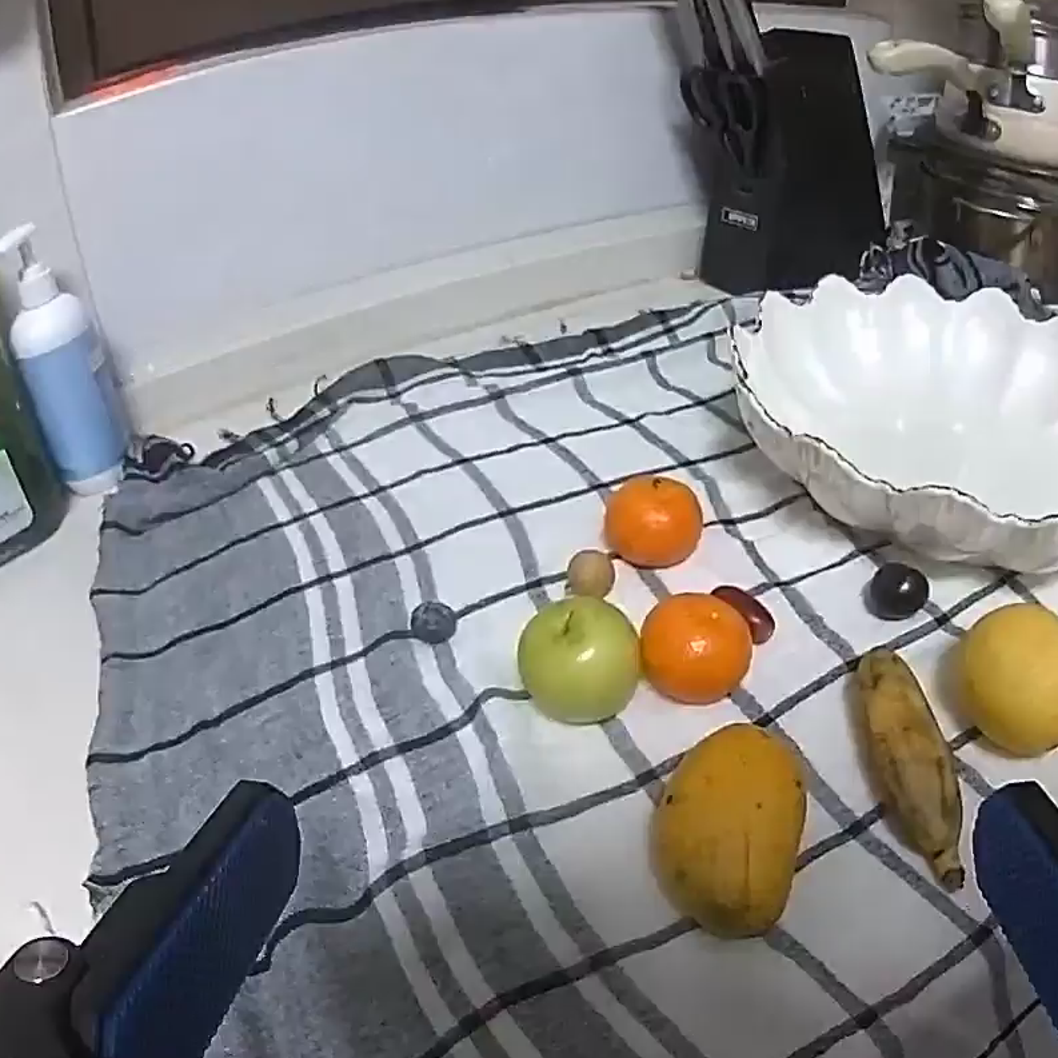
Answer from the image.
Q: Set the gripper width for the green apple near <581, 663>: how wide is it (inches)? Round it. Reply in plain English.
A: A gripper closing on the green apple near <581, 663> needs an opening of about 2 in.
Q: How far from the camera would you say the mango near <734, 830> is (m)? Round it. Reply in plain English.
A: The distance from the camera to the mango near <734, 830> is 0.25 m.
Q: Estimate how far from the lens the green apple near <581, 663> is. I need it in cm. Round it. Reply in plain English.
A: The green apple near <581, 663> sits 31 cm from the camera.
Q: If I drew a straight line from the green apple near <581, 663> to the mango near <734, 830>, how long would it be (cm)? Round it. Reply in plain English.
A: Measured in 3D, the distance from the green apple near <581, 663> to the mango near <734, 830> is 9 cm.
